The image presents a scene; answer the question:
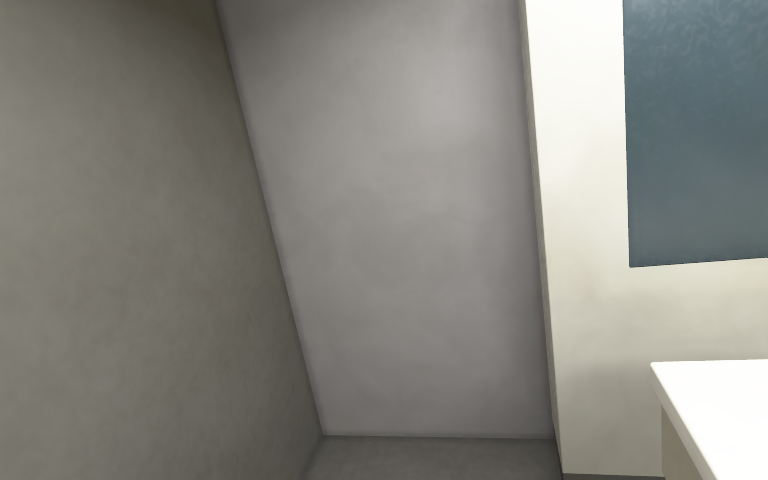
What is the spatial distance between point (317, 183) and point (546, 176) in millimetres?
967

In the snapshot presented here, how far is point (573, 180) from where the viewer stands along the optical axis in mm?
1420

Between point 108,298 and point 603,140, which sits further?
point 603,140

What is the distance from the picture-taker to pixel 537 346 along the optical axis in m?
1.962

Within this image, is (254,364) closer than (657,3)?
No

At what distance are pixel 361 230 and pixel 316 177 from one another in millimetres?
303

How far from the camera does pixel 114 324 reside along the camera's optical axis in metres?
1.212

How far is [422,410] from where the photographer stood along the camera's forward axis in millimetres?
2198

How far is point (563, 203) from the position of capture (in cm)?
144.8

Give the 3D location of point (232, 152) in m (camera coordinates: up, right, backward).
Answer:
(0.357, -0.619, -1.832)

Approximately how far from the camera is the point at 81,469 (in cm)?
108.3

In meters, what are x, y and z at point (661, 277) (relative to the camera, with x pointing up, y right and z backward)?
(-0.121, 0.897, -1.450)

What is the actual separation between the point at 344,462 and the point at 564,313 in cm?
131.1

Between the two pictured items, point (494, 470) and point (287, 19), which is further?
point (494, 470)

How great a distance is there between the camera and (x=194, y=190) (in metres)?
1.582

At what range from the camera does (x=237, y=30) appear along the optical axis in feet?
6.024

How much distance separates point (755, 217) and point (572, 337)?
65.1cm

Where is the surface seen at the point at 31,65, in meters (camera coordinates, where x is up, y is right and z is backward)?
(0.414, -0.835, -1.063)

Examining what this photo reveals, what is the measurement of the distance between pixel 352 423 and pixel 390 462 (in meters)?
0.297

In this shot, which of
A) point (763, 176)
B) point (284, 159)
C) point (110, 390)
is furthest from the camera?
point (284, 159)

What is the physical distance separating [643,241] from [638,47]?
0.581 meters

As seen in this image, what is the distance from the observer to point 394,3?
5.492ft

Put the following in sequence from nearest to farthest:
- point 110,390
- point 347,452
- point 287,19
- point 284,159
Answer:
1. point 110,390
2. point 287,19
3. point 284,159
4. point 347,452
